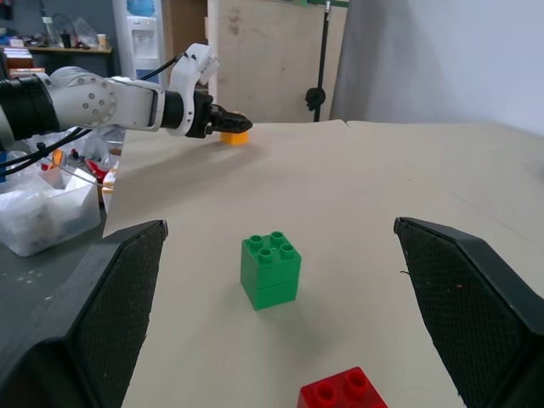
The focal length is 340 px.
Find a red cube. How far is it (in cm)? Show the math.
Position in the image: (346, 390)
Opposite edges: (302, 387), (373, 387)
Apparent size = 373 − 302 = 71 px
True size ≈ 3.3 cm
Depth = focal length × true size / apparent size = 340 × 3.3 / 71 = 15.8 cm
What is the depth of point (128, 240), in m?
0.08
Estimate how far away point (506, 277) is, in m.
0.07
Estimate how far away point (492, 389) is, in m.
0.06
